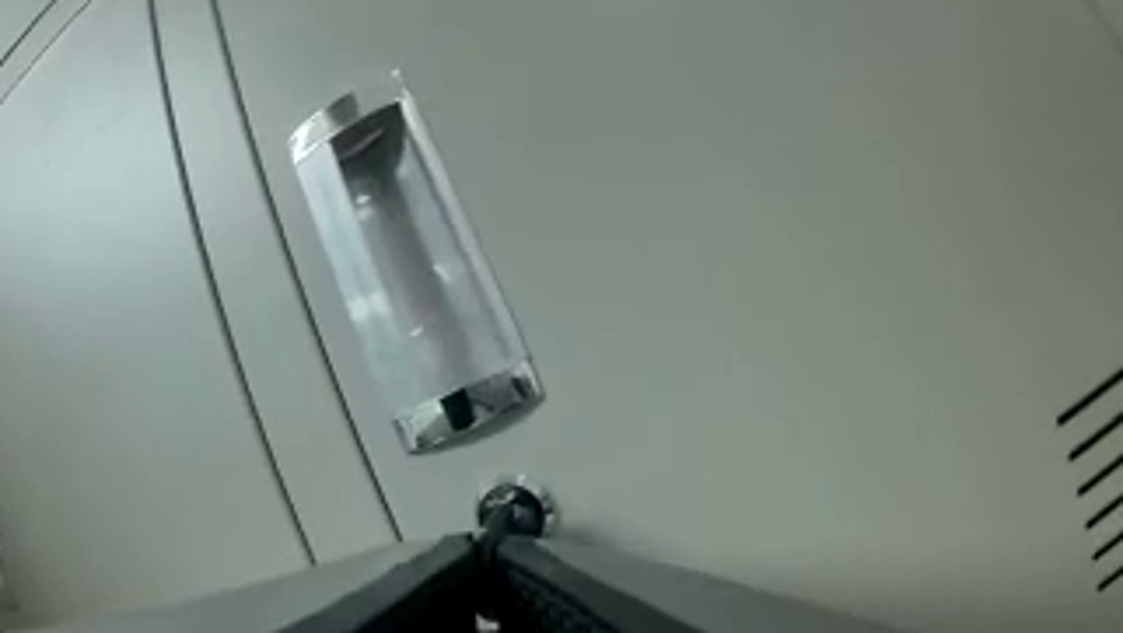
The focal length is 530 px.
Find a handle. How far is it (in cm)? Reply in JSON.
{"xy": [421, 299], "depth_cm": 14.9}
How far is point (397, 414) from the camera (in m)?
0.15
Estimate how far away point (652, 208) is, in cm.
13.4
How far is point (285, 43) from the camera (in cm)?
17.0
